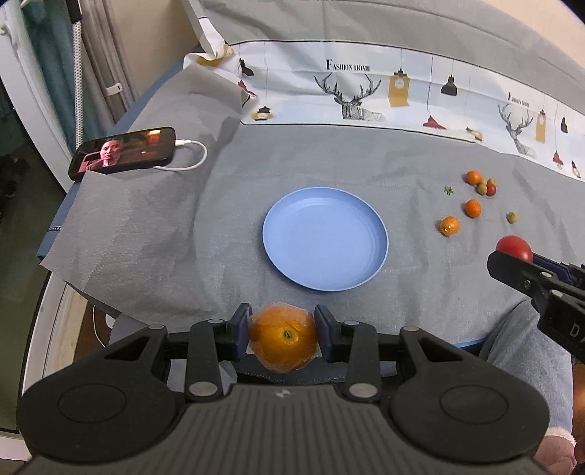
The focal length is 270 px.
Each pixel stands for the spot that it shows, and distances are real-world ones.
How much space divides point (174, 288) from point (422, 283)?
37.3 centimetres

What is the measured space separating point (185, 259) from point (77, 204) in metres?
0.173

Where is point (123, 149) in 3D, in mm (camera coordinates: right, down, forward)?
(-232, -136, 324)

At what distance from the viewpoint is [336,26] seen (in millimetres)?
540

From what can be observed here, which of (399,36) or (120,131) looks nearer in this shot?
(120,131)

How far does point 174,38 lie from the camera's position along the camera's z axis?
71.4cm

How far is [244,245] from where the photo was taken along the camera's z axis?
1.421 feet

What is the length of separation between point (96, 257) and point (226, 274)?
0.670 ft

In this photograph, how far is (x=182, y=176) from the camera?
1.156 ft

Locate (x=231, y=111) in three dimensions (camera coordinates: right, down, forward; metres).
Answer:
(-0.114, -0.279, 0.516)

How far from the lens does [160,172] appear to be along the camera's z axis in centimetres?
32.4

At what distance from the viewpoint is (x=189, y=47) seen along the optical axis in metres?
0.749

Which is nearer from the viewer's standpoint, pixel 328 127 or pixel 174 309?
pixel 174 309

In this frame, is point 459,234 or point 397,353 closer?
point 397,353

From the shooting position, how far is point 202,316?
1.165 feet

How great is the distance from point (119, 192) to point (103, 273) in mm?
99

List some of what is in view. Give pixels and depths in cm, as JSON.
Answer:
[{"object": "printed deer pillowcase", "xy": [366, 95], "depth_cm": 67.8}, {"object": "small green stem", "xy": [448, 190], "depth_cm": 51.8}, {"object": "phone", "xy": [122, 152], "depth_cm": 32.2}, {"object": "tomato", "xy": [515, 246], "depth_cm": 13.4}, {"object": "empty blue plate", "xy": [325, 239], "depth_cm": 44.5}, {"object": "lone green fruit", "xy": [511, 217], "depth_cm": 46.5}]

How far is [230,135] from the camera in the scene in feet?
1.818
